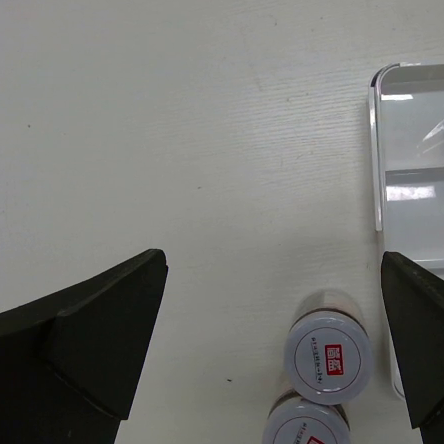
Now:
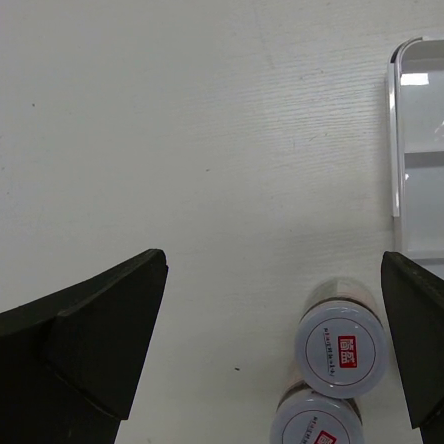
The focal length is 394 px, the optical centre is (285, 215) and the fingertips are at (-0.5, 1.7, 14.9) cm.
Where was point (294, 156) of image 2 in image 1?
[282, 174]
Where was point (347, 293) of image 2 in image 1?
[333, 304]
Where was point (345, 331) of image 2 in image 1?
[332, 340]
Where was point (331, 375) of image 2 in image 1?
[319, 382]
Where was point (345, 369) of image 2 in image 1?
[332, 376]
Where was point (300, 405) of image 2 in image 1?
[290, 412]
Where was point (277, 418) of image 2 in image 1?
[268, 425]
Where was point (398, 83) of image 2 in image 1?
[378, 105]
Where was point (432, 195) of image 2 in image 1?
[413, 209]
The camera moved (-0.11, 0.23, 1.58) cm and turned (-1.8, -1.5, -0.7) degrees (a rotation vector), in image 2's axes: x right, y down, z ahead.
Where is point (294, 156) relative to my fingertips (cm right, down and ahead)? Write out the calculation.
In image 1: (282, 174)
Lens distortion: small
Corrected for the turn = (282, 174) rotated by (1.8, 1.5, 0.7) degrees = (293, 161)
Parallax in y = 161 - 156 = 5 px, too small to triangulate
Depth by eye ~ 34.7 cm
Right of the camera = (x - centre x) * depth / focal length = (294 - 285) * 34.7 / 394 = 0.8 cm
Down from the camera = (y - centre y) * depth / focal length = (156 - 215) * 34.7 / 394 = -5.2 cm
Offset = (right, down, depth) - fingertips = (0.8, -5.2, 34.7) - (-0.5, 1.7, 14.9) = (1.3, -6.9, 19.8) cm
Is that point where the fingertips would close? no
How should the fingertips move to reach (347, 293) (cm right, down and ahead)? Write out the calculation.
In image 1: (333, 304)
Lens distortion: small
Corrected for the turn = (333, 304) rotated by (1.8, 1.5, 0.7) degrees = (342, 292)
Parallax in x = 342 - 347 = -5 px, too small to triangulate
Depth by eye ~ 28.6 cm
Right of the camera = (x - centre x) * depth / focal length = (347 - 285) * 28.6 / 394 = 4.5 cm
Down from the camera = (y - centre y) * depth / focal length = (293 - 215) * 28.6 / 394 = 5.7 cm
Offset = (right, down, depth) - fingertips = (4.5, 5.7, 28.6) - (-0.5, 1.7, 14.9) = (5.0, 4.0, 13.7) cm
Is that point where the fingertips would close? no
